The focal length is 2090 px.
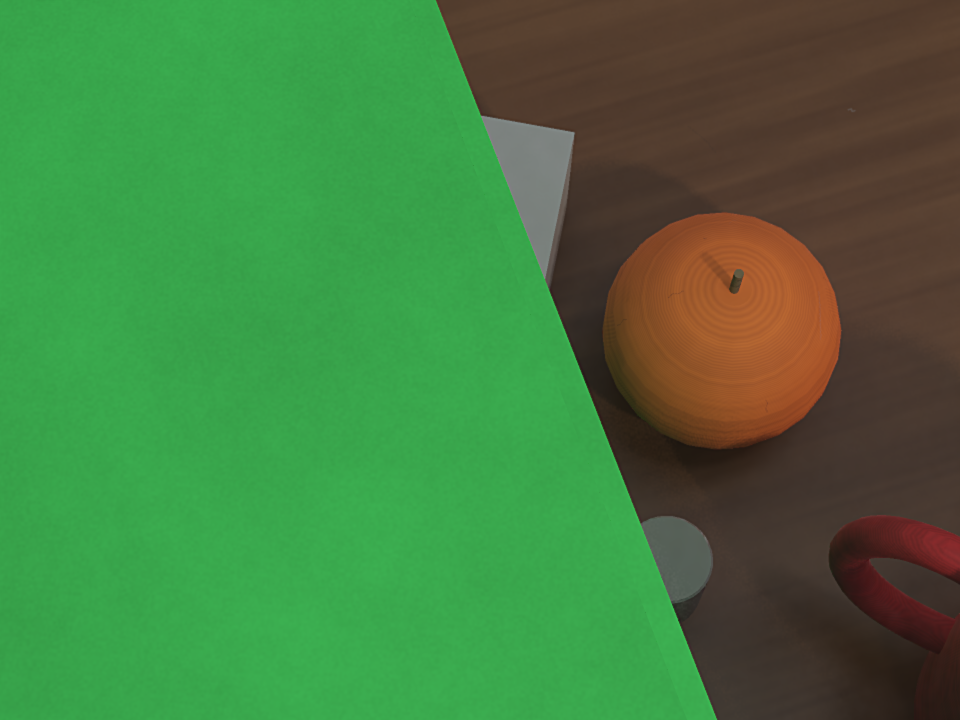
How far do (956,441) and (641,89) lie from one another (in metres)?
0.136

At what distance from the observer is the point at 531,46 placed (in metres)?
0.614

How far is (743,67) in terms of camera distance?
2.009 ft

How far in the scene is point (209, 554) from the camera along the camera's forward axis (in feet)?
0.997

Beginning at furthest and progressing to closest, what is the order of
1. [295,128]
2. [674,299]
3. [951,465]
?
1. [951,465]
2. [674,299]
3. [295,128]

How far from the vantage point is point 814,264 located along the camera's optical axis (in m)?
0.539

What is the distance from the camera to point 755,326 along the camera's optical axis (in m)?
0.523

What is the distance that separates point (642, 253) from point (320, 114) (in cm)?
22.4

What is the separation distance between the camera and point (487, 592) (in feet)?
0.991

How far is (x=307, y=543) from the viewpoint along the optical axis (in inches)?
11.99

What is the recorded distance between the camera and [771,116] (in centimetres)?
60.7

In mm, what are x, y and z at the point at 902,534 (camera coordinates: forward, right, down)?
(479, 97, 40)

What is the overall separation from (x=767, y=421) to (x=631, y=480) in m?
0.049

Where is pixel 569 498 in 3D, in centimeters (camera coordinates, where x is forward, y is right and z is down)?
(30.7, 1.3, 2.0)

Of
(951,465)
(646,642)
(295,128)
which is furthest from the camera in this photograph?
(951,465)

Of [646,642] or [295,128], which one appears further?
[295,128]

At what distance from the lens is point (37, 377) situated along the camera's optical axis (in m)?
0.313

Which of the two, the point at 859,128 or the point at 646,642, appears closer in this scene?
the point at 646,642

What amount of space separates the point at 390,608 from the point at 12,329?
0.236 ft

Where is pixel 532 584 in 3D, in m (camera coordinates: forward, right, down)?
(0.303, 0.008, 0.032)

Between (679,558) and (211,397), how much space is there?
0.241 metres

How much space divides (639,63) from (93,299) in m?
0.322

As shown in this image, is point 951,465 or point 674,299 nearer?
point 674,299
